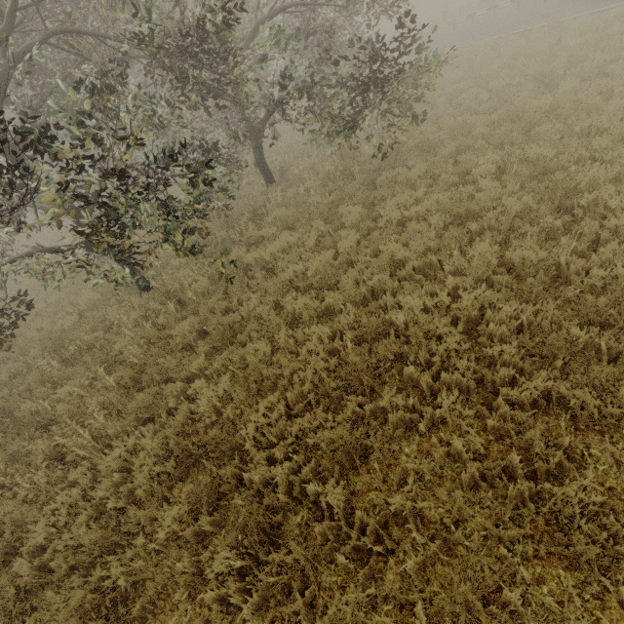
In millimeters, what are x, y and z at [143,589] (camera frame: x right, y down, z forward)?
(-2026, 3341, 3758)

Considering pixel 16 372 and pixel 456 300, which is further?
pixel 16 372

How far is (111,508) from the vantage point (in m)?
4.74

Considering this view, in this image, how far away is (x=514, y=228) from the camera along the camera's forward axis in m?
6.12

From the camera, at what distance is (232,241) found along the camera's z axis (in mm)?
10305

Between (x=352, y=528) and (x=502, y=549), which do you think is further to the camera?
(x=352, y=528)

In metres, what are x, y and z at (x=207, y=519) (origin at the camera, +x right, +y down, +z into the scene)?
(-1.28, 2.53, 3.81)

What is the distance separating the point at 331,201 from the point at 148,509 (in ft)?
27.8

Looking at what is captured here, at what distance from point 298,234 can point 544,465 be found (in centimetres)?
726

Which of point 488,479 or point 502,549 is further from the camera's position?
point 488,479

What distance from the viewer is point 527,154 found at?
23.3 feet

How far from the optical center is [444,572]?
2.95 meters

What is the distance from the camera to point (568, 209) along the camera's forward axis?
5.85 metres

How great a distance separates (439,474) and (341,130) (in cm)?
891

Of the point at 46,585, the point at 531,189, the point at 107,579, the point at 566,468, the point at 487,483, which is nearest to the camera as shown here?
the point at 566,468

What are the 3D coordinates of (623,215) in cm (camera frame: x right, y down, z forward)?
(479, -148, 480)

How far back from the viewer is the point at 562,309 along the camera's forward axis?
14.8 feet

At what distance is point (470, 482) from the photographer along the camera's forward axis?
329cm

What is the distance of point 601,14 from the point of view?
15.1 meters

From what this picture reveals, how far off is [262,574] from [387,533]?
55.0 inches

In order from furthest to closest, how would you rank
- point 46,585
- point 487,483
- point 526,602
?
point 46,585, point 487,483, point 526,602

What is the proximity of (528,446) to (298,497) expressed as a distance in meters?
2.71

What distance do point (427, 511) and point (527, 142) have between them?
28.9ft
